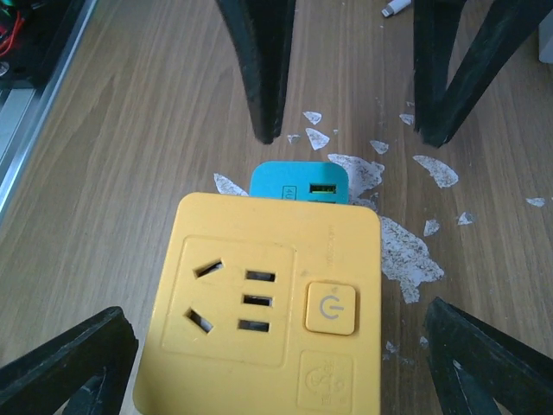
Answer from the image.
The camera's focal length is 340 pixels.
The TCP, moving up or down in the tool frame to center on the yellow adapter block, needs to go 0.3 inches up.
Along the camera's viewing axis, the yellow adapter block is 3.3 inches out.
